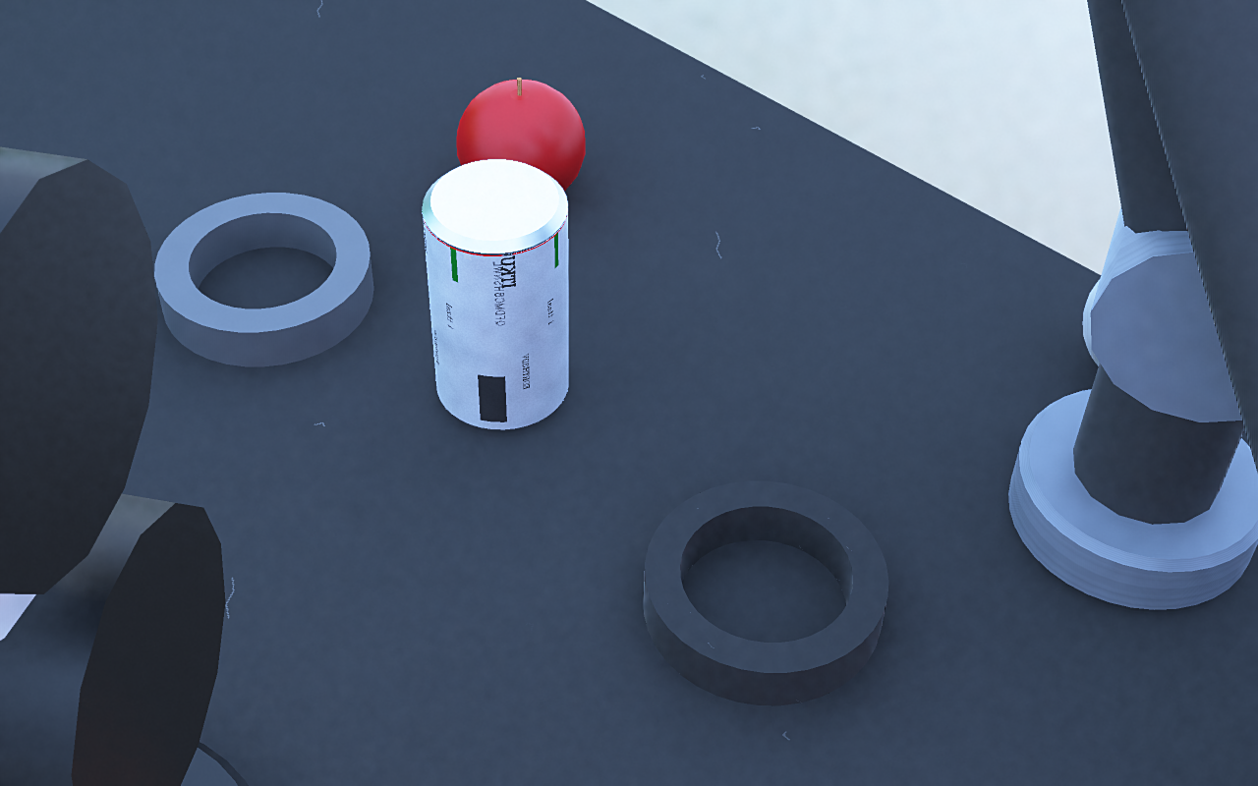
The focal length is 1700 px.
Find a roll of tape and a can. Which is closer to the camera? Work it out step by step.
Roll of tape: at (268, 326), depth: about 84.9 cm
Can: at (498, 293), depth: about 76.5 cm
Comparison: 76.5 < 84.9
Answer: can
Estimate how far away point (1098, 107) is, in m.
1.30
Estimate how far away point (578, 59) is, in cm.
105.9
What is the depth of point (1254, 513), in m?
0.76
